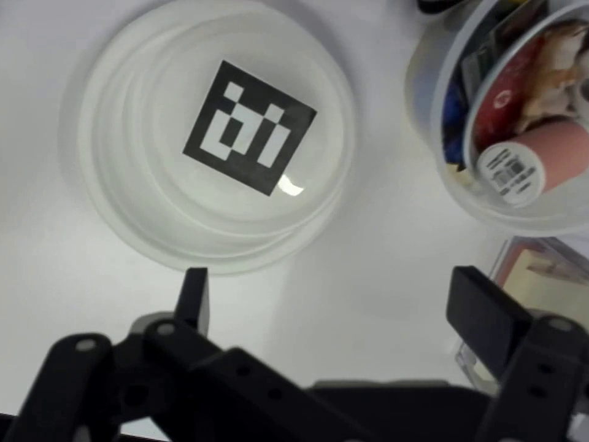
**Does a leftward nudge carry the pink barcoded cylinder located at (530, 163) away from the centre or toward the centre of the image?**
toward the centre

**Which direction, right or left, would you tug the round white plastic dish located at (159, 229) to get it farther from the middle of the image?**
left

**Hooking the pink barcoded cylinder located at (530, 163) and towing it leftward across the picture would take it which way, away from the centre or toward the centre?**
toward the centre

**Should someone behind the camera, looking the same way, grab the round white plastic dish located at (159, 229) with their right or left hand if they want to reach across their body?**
right

